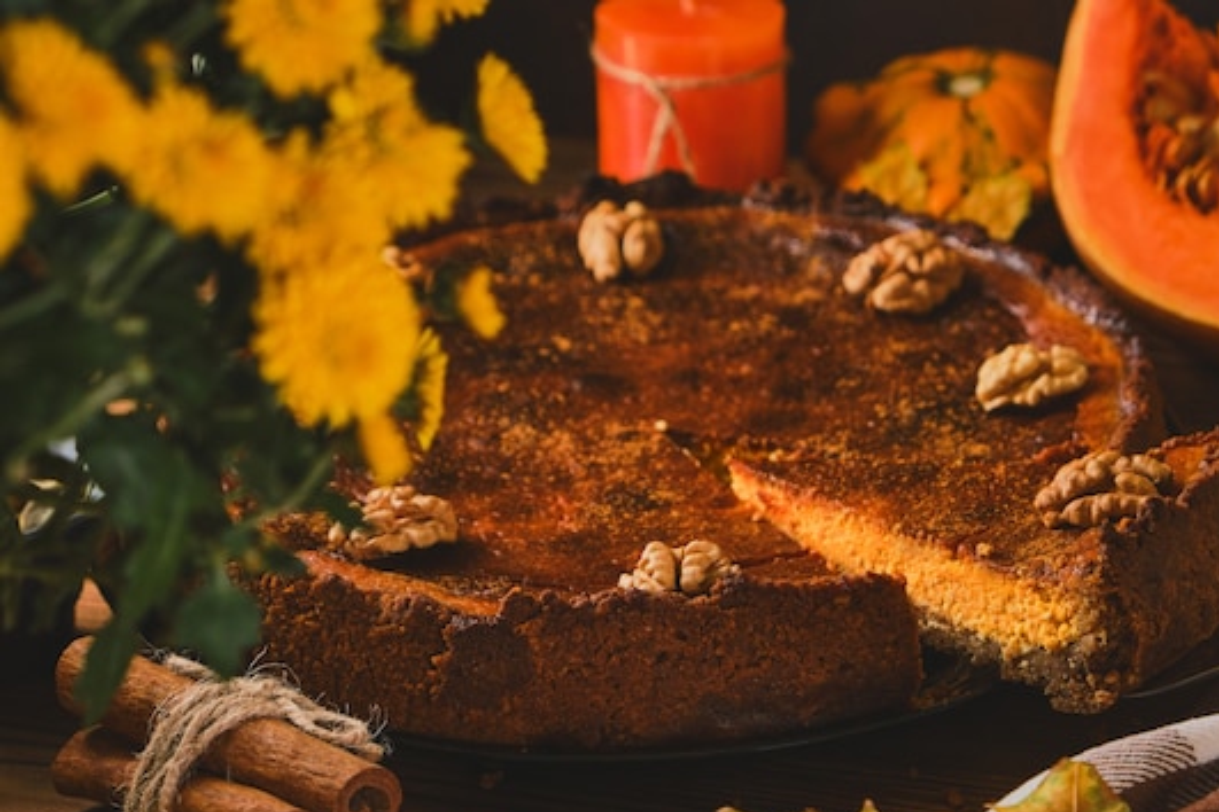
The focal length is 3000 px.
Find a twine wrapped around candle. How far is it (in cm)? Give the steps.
Position in the image: (666, 102)
Opposite edges: (600, 72), (786, 65)
Size in pixels = √((786 - 600)² + (72 - 65)²) = 186 px
Actual size ≈ 5.8 cm
Depth = focal length · actual size / size in pixels = 3000 · 5.8 / 186 = 93.5 cm
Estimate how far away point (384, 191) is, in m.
0.49
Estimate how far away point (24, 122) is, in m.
0.47
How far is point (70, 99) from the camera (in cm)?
46.6
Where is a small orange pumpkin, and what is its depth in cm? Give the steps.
Position in the image: (942, 136)
Opposite edges: (809, 136), (1047, 134)
Size in pixels = √((1047 - 809)² + (136 - 134)²) = 238 px
Actual size ≈ 7.6 cm
Depth = focal length · actual size / size in pixels = 3000 · 7.6 / 238 = 95.8 cm
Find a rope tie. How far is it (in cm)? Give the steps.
Position in the image: (207, 728)
Opposite edges: (122, 803), (304, 696)
Size in pixels = √((304 - 122)² + (803 - 696)²) = 211 px
Actual size ≈ 4.6 cm
Depth = focal length · actual size / size in pixels = 3000 · 4.6 / 211 = 65.4 cm
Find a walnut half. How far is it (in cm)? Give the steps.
Position in the image: (1103, 489)
Opposite edges: (1036, 505), (1171, 471)
Size in pixels = √((1171 - 1036)² + (505 - 471)²) = 139 px
Actual size ≈ 3.3 cm
Depth = focal length · actual size / size in pixels = 3000 · 3.3 / 139 = 71.2 cm
